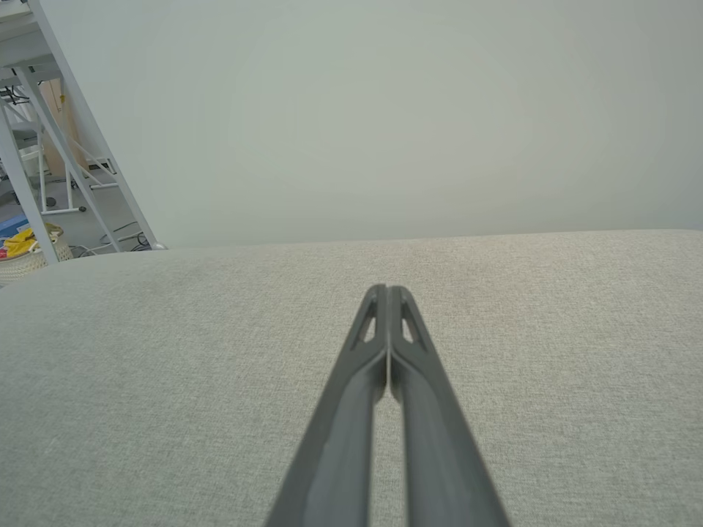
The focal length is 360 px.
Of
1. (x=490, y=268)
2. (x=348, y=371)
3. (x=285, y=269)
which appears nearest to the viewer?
(x=348, y=371)

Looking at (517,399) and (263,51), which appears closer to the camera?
(517,399)

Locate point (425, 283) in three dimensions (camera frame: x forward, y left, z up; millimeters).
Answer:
(363, -76, -21)

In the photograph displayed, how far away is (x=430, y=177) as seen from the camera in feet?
2.08

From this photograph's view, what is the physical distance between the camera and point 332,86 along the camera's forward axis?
59.2 cm

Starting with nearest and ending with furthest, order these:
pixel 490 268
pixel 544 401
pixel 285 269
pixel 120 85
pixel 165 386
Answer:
1. pixel 544 401
2. pixel 165 386
3. pixel 490 268
4. pixel 285 269
5. pixel 120 85

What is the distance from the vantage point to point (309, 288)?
1.278ft

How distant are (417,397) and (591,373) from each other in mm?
239

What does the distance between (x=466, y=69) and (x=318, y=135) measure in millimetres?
270

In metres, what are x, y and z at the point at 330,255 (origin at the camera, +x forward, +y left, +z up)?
(0.455, 0.026, 0.010)

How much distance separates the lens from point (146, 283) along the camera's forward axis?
468 millimetres

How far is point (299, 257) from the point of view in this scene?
0.47 meters

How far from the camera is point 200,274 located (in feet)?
1.52

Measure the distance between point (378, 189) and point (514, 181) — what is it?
242 mm

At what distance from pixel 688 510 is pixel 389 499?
0.518 ft

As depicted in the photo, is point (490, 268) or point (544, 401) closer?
point (544, 401)

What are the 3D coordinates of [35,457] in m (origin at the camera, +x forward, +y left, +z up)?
(0.272, 0.237, -0.146)

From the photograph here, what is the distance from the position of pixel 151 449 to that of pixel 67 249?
4.938ft

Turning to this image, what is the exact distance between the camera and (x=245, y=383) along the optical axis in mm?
292

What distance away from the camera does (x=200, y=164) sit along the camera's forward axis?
0.75 meters

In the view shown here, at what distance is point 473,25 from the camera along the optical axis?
19.47 inches

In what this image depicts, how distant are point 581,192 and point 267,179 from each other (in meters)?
0.58
